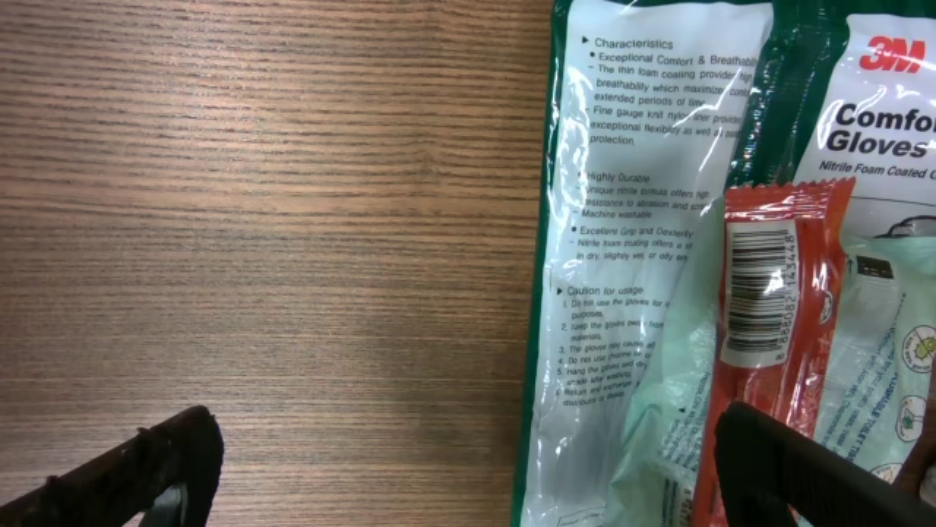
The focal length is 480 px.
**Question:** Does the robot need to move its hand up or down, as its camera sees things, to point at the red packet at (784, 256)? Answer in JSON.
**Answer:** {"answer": "up"}

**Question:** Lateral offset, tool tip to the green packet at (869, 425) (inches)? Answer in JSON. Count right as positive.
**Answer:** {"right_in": 4.3}

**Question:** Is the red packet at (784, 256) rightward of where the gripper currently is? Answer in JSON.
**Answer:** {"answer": true}

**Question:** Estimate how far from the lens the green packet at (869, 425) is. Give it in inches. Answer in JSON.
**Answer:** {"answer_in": 5.0}

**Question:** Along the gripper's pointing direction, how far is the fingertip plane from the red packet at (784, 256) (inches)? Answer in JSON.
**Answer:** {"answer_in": 0.8}

